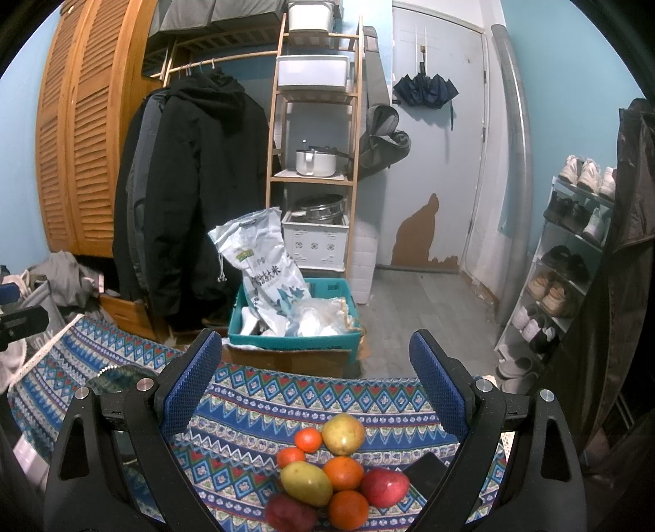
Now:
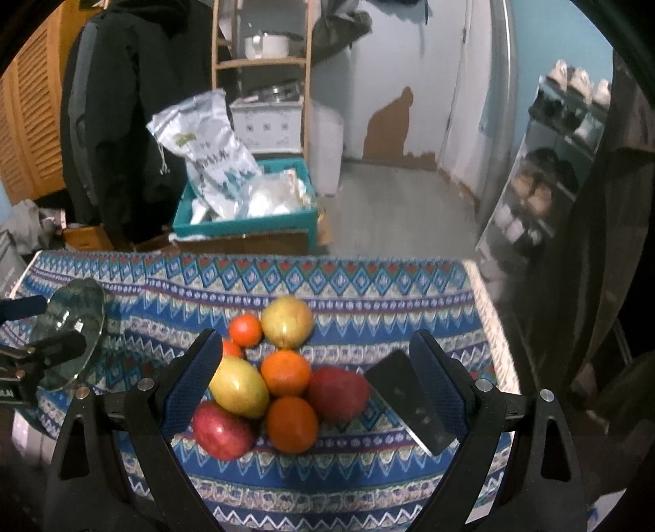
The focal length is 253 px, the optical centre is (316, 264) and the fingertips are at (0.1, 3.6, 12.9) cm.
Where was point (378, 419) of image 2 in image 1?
[411, 504]
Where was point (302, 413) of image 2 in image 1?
[358, 503]
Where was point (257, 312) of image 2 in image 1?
[315, 424]
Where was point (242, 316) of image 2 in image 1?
[307, 429]
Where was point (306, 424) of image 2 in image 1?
[361, 510]
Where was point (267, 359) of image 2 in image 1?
[329, 463]
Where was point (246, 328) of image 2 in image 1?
[310, 439]
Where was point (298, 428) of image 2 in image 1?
[355, 513]
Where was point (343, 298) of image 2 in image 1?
[386, 414]
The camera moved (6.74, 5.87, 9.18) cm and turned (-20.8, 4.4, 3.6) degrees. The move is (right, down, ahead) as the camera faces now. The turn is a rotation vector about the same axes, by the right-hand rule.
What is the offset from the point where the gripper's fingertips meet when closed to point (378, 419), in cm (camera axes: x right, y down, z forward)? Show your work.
Same point in image 1: (411, 504)
Lens distortion: too large to triangulate
Depth by eye ~ 27.2 cm
Right of the camera ~ 7.8 cm
Down from the camera ~ 19.7 cm
Offset = (right, down, depth) - fingertips = (7.8, 19.7, 27.2) - (0.1, 3.6, 12.9) = (7.7, 16.1, 14.3) cm
Between the fingers? no
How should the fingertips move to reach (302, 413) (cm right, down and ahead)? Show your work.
Same point in image 1: (358, 503)
Lens distortion: too large to triangulate
Depth by eye ~ 22.9 cm
Right of the camera ~ -1.5 cm
Down from the camera ~ 15.4 cm
Offset = (right, down, depth) - fingertips = (-1.5, 15.4, 22.9) - (0.1, 3.6, 12.9) = (-1.6, 11.8, 10.0) cm
Between the fingers? no
